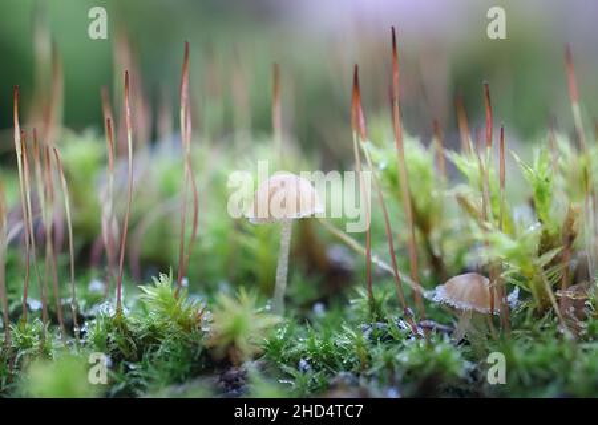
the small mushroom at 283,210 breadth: 0.8 centimetres
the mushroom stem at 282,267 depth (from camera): 10.1 centimetres
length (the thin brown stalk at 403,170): 2.9 centimetres
